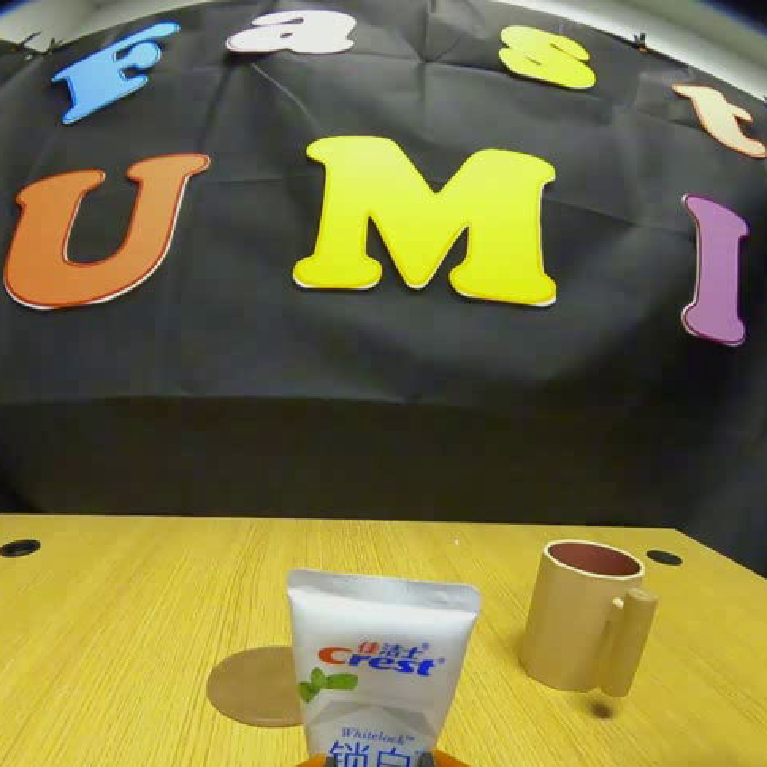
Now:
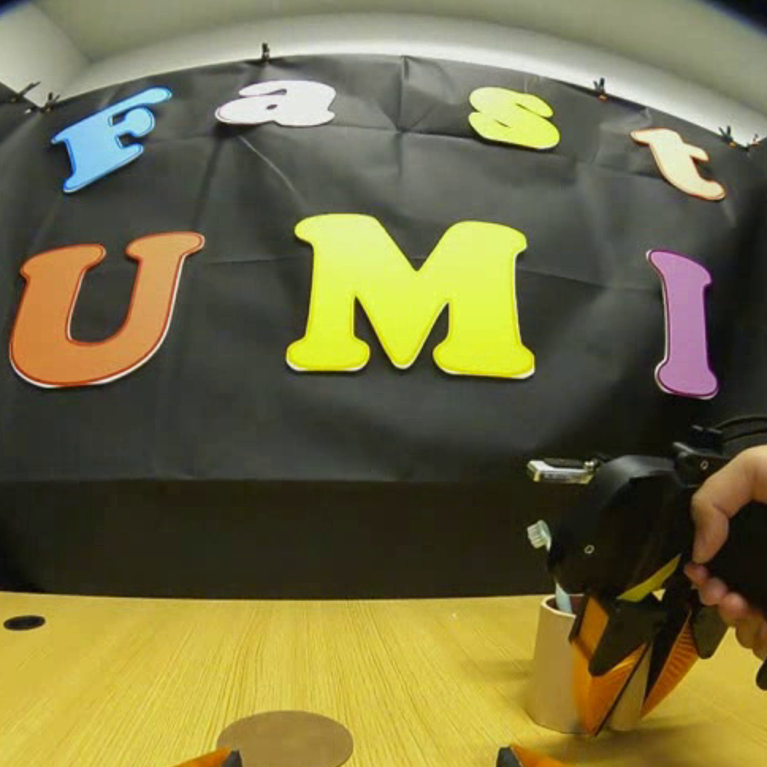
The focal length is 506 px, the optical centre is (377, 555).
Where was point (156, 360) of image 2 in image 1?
[155, 278]
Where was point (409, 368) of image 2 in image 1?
[423, 289]
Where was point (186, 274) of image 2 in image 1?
[189, 194]
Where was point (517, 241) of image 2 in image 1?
[545, 172]
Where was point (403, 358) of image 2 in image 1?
[417, 279]
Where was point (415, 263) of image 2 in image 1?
[435, 186]
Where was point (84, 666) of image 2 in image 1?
[79, 594]
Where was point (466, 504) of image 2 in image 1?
[476, 429]
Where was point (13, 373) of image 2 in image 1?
[7, 297]
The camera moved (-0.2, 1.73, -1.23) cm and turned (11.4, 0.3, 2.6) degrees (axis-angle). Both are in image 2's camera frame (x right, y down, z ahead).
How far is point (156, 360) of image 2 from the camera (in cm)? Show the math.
In image 1: (155, 278)
Lens distortion: too large to triangulate
Depth: about 57.0 cm
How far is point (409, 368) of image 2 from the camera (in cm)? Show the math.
In image 1: (423, 289)
Lens distortion: too large to triangulate
Depth: about 63.4 cm
